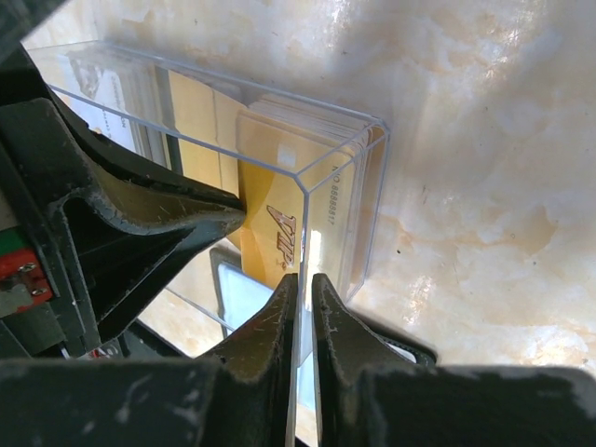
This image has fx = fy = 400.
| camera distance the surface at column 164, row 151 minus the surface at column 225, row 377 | 0.193 m |
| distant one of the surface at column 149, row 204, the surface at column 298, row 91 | the surface at column 298, row 91 |
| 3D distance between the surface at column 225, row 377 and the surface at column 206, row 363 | 0.003 m |
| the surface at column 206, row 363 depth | 0.037 m |
